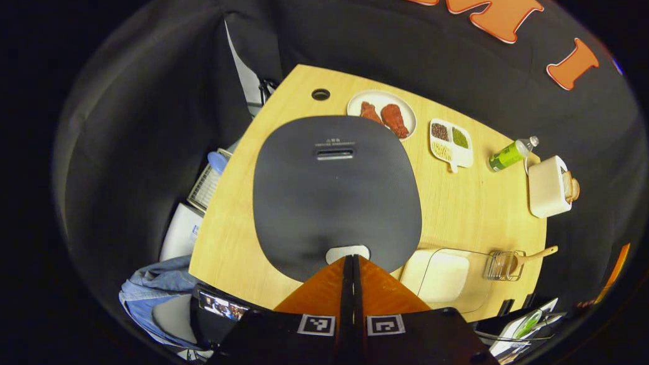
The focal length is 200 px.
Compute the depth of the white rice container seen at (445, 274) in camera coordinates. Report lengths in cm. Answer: About 35.7 centimetres
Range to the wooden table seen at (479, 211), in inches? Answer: About 16.5 inches
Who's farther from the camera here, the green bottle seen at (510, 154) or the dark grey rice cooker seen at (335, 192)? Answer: The green bottle
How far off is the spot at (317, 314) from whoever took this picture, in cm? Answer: About 7.2 centimetres
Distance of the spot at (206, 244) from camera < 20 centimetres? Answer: No
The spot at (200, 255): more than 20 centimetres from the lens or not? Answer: Yes
